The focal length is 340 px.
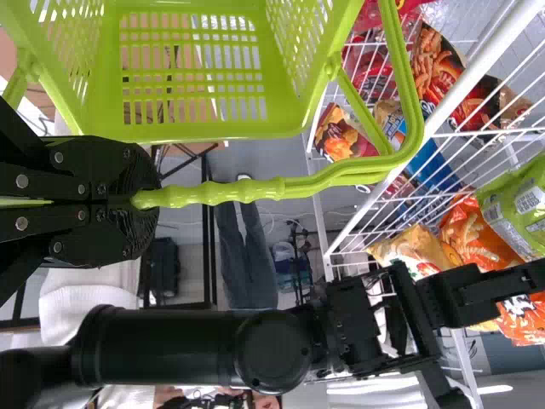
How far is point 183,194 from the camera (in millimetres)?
188

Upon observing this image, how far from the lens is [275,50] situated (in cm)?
39.2

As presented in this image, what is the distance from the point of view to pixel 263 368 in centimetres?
29.0

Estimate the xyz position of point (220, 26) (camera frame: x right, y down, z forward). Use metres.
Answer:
(-0.063, -0.215, 0.410)

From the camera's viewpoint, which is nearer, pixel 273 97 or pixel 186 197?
pixel 186 197

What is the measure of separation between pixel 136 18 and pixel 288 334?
378mm

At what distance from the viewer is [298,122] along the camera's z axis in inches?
14.33

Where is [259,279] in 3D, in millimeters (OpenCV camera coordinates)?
(-71, 444, 1889)

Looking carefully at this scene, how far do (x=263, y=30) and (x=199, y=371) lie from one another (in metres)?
0.38

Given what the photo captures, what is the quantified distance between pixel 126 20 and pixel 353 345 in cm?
42.5

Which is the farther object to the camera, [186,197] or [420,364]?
[420,364]

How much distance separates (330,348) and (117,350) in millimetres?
202

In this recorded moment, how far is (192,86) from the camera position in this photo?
1.234 feet

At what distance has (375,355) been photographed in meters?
0.33

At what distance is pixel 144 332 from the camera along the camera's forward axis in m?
0.32

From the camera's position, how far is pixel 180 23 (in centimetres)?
39.3

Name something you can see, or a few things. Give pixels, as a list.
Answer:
- light green basket [205,129]
